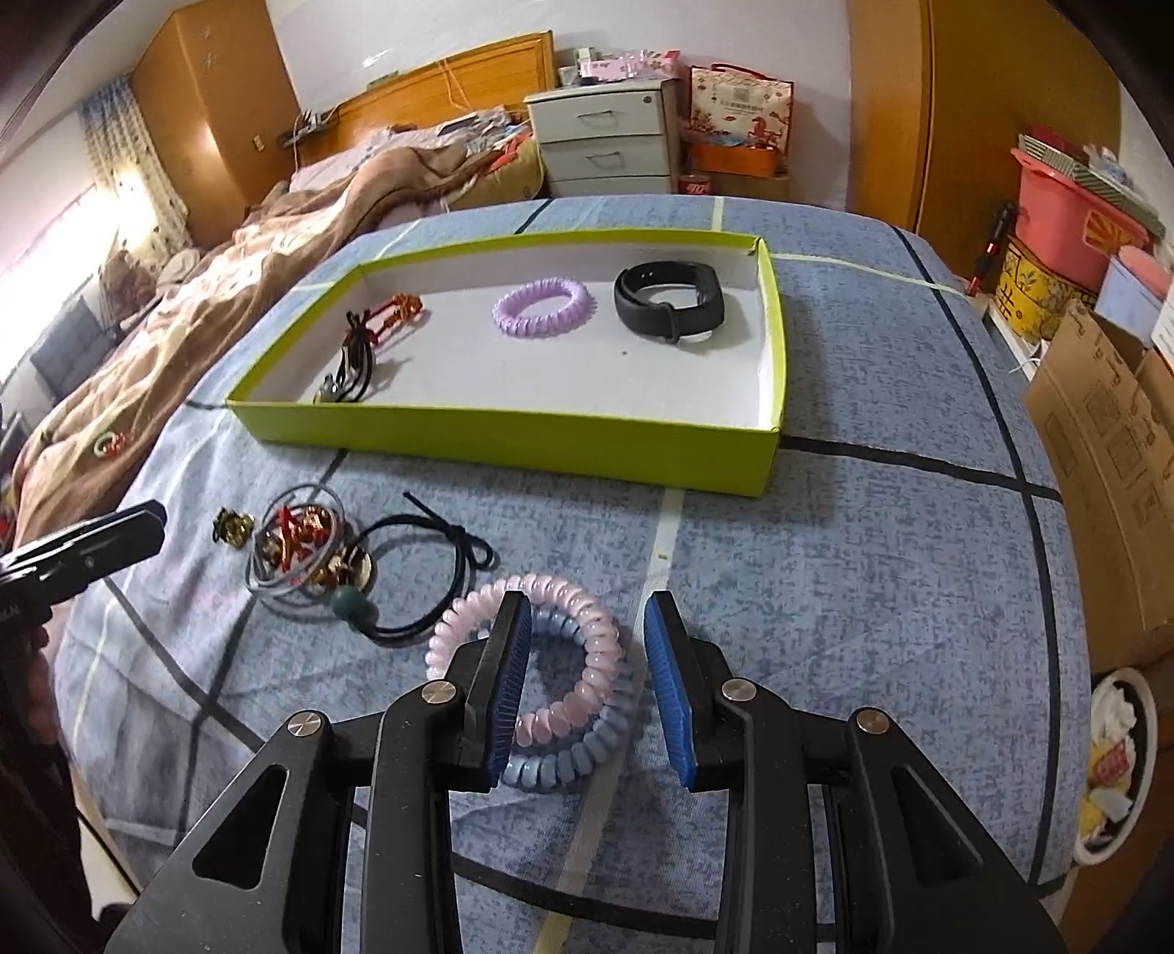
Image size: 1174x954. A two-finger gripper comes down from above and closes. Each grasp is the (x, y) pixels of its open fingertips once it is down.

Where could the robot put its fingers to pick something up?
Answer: [[305, 627], [324, 487]]

